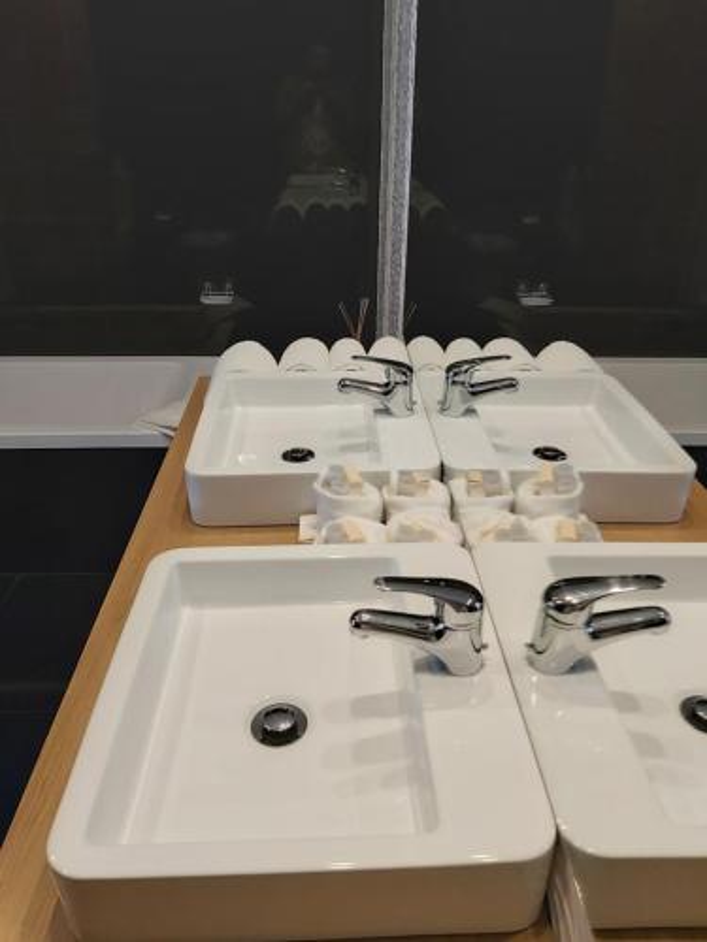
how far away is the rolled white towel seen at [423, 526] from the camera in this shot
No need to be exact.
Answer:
1.3 metres, roughly.
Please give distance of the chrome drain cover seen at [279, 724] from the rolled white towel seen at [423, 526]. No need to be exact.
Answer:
Straight line: 0.3 metres.
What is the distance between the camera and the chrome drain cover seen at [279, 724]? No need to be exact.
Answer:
Somewhere near 1.1 metres.
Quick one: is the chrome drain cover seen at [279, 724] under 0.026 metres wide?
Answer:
No
